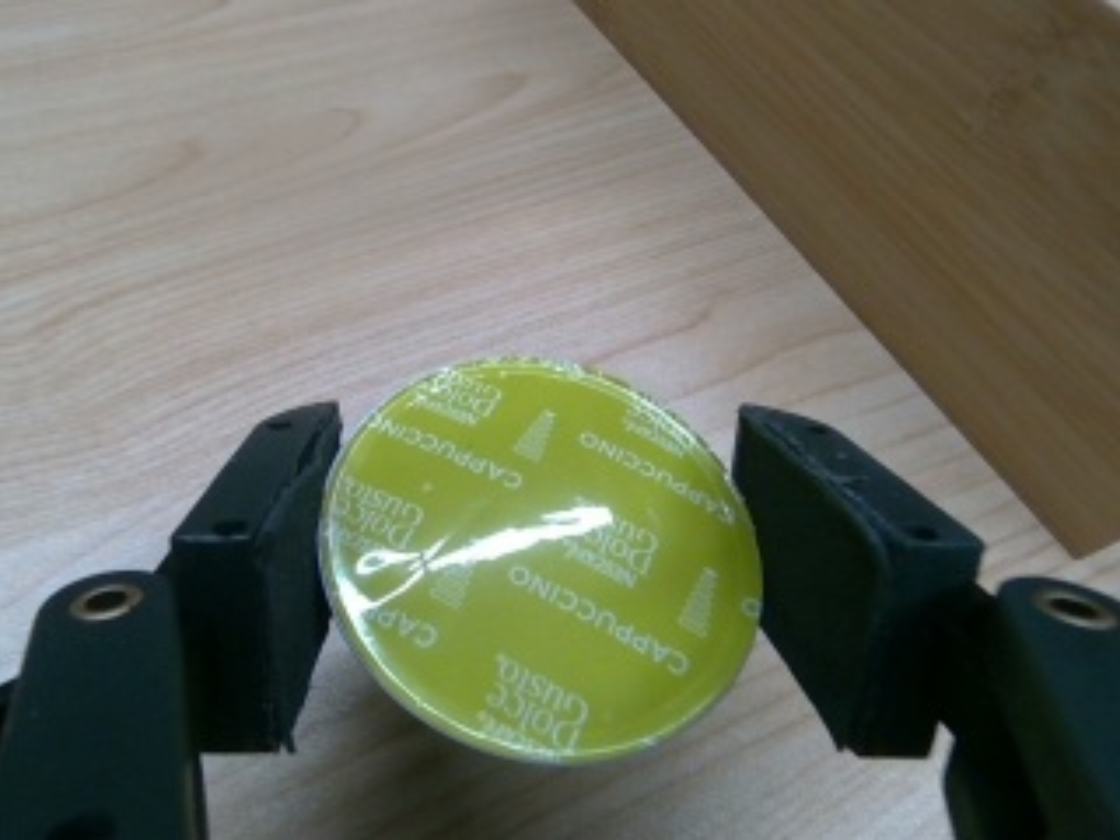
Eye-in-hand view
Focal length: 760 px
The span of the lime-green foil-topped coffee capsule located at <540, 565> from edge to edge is 4.5 centimeters.
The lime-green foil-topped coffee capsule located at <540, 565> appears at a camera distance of 7.5 centimeters.
